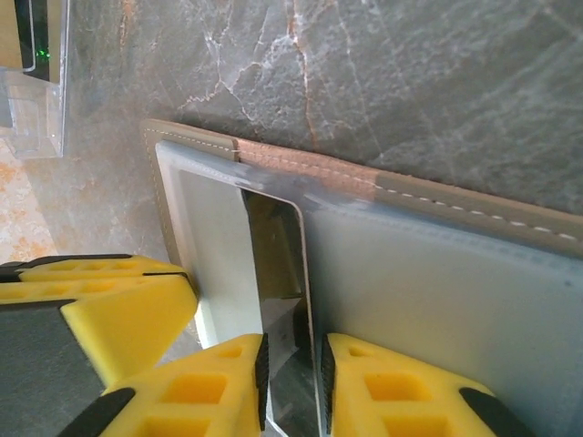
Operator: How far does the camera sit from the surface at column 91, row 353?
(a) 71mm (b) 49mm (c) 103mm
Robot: (c) 103mm
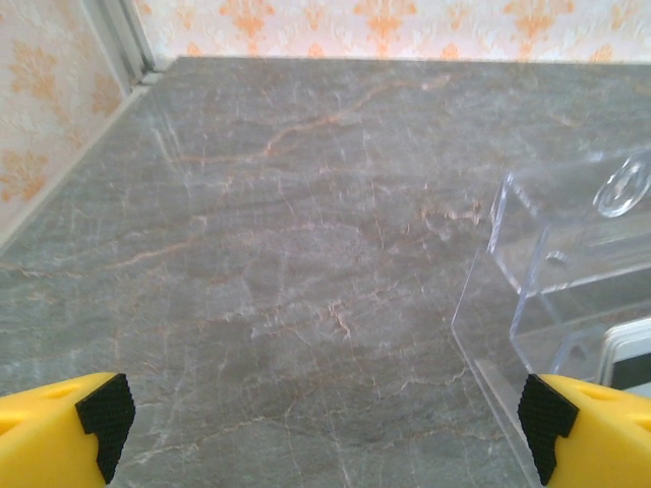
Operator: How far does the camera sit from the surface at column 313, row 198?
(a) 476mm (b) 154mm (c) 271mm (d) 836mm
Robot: (c) 271mm
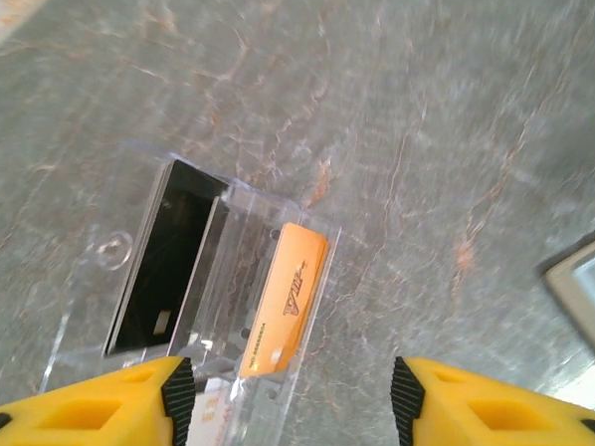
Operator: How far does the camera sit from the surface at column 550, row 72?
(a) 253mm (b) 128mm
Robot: (a) 253mm
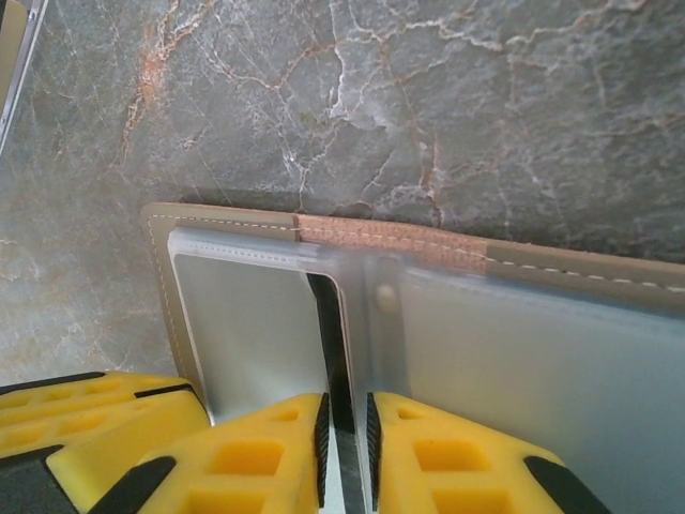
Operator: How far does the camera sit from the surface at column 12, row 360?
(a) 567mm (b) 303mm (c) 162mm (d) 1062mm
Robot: (b) 303mm
